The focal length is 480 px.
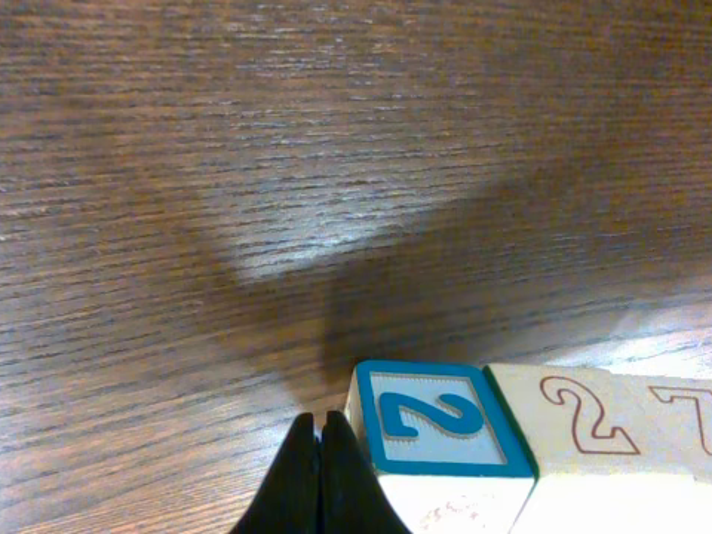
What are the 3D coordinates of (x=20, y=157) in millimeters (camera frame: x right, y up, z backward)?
(-44, 14, -60)

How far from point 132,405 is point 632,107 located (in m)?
0.116

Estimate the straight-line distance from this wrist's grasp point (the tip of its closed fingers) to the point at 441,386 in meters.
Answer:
0.027

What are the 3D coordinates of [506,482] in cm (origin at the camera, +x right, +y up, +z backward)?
(2.6, -3.8, -8.5)

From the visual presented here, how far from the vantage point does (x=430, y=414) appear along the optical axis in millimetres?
94

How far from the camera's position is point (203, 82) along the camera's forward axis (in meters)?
0.065

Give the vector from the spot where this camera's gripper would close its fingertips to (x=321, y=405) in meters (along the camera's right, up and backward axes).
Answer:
(-0.001, 0.003, -0.014)

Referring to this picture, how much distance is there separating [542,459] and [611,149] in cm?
6.6

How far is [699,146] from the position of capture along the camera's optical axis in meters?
0.117

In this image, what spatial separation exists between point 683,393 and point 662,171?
0.052 m

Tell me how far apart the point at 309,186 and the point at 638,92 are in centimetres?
7.1

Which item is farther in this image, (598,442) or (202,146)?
(598,442)

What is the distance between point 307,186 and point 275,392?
4.6 centimetres

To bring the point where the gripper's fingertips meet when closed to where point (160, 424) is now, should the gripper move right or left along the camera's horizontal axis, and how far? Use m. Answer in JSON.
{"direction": "left", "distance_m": 0.032}

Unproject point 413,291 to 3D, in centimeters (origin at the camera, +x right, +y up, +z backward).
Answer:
(1.2, -0.5, -10.2)

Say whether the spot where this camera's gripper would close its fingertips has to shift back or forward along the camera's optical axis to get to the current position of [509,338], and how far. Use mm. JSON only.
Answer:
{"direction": "forward", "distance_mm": 31}

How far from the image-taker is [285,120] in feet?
0.239

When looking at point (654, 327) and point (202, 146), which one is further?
point (654, 327)

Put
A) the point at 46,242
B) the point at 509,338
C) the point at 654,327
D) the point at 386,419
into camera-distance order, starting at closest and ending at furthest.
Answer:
the point at 46,242, the point at 386,419, the point at 509,338, the point at 654,327

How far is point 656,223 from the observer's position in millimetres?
126

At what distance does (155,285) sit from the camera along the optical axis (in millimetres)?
77

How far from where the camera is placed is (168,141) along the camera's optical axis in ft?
0.220

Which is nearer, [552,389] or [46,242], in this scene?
[46,242]

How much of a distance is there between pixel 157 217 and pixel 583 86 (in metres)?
0.081

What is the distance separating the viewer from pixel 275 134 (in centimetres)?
7.3

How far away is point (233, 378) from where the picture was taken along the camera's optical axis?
0.094 meters

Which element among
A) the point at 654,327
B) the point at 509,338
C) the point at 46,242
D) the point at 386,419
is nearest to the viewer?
the point at 46,242
